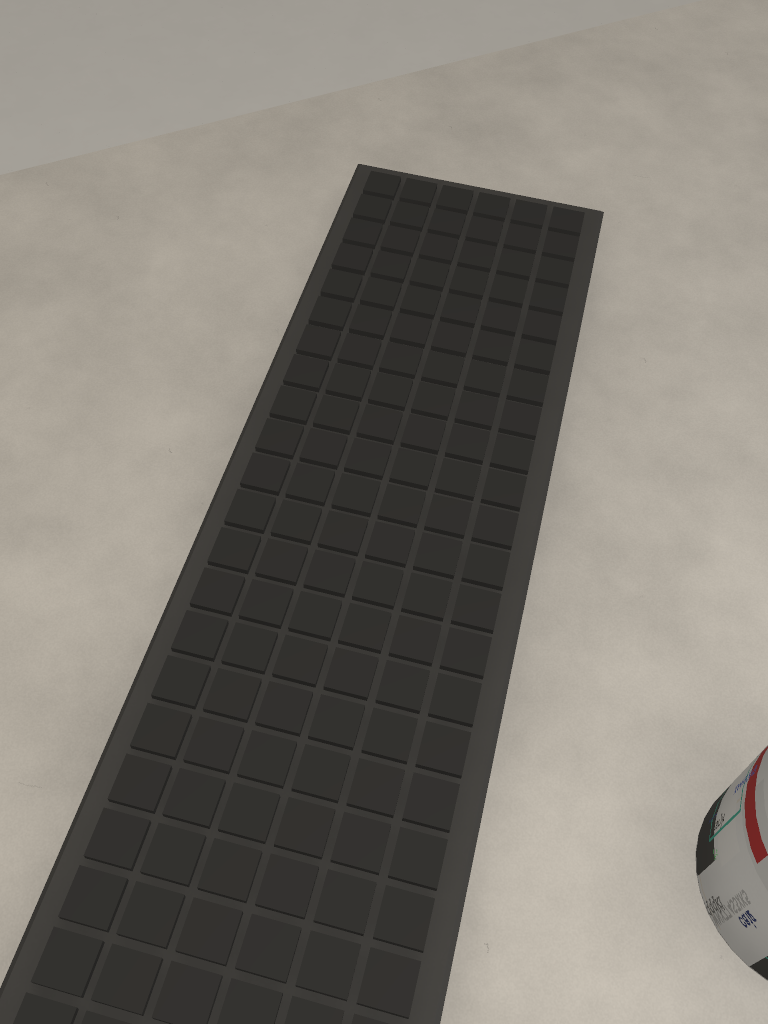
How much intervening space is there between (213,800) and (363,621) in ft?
0.272

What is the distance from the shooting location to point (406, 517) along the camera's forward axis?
1.310ft

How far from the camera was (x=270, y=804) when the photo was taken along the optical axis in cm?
33.3

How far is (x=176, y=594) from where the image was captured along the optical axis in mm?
379

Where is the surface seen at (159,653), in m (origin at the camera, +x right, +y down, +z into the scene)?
(-0.081, 0.051, 0.365)

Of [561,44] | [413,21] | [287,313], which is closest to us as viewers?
[287,313]

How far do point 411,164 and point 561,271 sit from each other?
123mm

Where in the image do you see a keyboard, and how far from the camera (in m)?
(332, 643), 0.370 m

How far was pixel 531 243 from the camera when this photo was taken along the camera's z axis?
49.3 centimetres

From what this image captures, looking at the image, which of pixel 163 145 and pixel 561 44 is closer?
pixel 163 145

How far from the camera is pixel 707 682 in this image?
1.255 ft

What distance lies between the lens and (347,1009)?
302 millimetres

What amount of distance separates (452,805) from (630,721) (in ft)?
0.263

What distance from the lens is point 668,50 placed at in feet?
2.046

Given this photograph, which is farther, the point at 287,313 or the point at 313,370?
the point at 287,313

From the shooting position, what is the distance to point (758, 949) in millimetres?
310

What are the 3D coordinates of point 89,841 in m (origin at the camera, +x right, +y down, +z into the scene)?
(-0.094, 0.105, 0.324)

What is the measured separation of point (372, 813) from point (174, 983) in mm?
79
